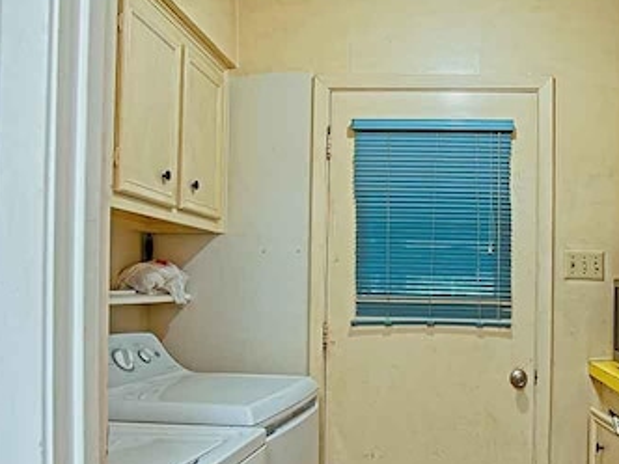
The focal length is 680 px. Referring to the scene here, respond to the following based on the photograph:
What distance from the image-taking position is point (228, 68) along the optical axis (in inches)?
108

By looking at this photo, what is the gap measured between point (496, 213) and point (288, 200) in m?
0.78

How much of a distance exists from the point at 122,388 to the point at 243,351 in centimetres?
57

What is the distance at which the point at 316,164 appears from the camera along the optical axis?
8.76ft

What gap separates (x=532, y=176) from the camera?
8.28ft

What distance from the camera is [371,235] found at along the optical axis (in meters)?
2.61

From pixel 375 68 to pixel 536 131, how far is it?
2.16ft

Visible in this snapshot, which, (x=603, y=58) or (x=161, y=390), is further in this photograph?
(x=603, y=58)

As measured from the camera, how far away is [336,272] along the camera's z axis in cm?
265

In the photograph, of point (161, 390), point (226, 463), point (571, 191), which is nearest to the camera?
point (226, 463)

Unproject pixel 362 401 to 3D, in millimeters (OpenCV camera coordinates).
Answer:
(204, 654, 2580)

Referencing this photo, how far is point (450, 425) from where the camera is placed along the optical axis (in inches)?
98.8

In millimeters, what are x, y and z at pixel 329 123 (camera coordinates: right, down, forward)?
(85, -406, 2699)

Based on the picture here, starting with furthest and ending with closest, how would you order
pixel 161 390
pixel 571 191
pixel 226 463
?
1. pixel 571 191
2. pixel 161 390
3. pixel 226 463

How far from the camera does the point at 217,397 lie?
1.88 m

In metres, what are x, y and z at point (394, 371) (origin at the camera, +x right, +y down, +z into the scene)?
(0.33, 0.54, 2.57)

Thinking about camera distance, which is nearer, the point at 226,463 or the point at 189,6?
the point at 226,463

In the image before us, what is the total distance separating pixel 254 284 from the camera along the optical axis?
8.56 ft

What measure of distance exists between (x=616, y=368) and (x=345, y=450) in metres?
1.06

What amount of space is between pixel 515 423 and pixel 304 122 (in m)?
1.39

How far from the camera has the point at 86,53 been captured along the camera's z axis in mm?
902

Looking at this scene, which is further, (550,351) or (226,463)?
(550,351)

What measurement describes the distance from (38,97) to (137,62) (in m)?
1.12
